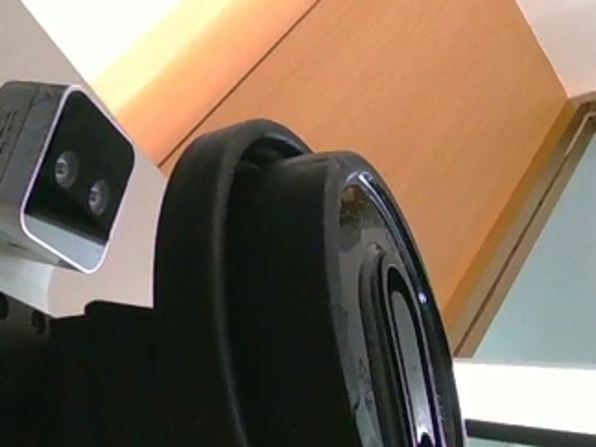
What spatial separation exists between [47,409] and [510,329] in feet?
4.364

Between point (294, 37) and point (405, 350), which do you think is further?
point (294, 37)

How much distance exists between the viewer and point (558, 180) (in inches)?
58.85

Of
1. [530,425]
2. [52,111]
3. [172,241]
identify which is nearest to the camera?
[172,241]

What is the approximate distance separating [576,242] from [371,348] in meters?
1.431

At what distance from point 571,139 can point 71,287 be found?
3.782 feet

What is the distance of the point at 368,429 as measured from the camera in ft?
0.331

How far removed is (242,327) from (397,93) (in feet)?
4.073

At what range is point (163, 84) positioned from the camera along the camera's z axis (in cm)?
106.8

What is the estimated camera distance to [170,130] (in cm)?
103.3

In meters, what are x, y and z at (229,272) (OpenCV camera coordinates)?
(-0.010, 0.007, 0.108)

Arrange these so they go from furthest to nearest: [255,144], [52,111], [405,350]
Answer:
[52,111]
[405,350]
[255,144]

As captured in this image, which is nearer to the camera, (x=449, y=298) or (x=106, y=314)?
(x=106, y=314)

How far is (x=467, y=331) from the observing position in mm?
1293

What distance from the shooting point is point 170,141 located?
40.35 inches

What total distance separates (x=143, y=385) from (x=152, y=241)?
672 millimetres

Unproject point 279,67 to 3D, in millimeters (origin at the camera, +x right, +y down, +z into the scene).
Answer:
(-31, -241, 1142)

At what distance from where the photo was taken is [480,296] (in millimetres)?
1329

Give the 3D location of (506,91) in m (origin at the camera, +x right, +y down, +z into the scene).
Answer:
(0.406, -0.260, 1.519)

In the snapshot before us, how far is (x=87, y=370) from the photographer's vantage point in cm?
15.3

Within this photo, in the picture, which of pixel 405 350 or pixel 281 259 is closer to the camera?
pixel 281 259

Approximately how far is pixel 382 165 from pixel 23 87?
1.102 metres

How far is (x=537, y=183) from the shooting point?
1485 mm
